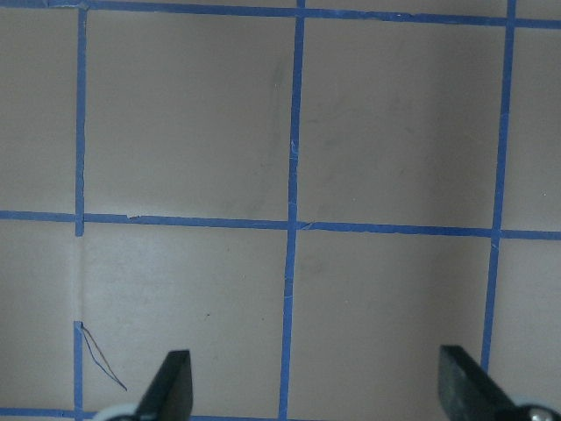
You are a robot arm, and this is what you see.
Need depth of the spot at [186, 402] from the camera. Answer in cm. Number only.

13.7

distance the spot at [346, 386] and the spot at [41, 25]
Answer in cm. Number only.

54.6

Could you estimate how far the spot at [538, 300] is from the camera? Answer in cm. Number only.

48.4

How far apart are the spot at [186, 402] and the spot at [457, 338] in real space, point to point? Answer in cm. Number only.

43.4

Depth to the spot at [394, 159], please. Answer in cm. Number only.

46.9

Would the spot at [206, 273] be more than 30 centimetres from the camera in this shot? (yes/no)

yes

Tell me how far into the scene the spot at [346, 386] sits, measured from the camera. Answer in cm. Number only.

49.1

